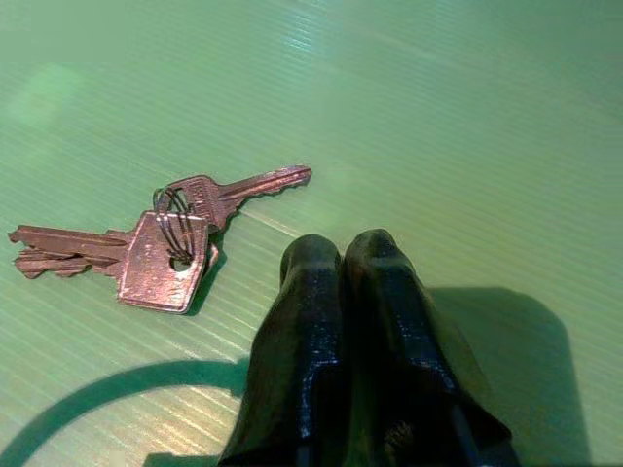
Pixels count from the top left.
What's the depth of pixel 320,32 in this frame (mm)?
About 154 millimeters.
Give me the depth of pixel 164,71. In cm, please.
About 14.4 centimeters.
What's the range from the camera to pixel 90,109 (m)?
About 0.138 meters.
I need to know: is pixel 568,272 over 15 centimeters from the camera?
No.
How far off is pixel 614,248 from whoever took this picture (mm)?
About 117 millimeters.
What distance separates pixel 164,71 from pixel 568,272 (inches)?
About 5.9 inches.
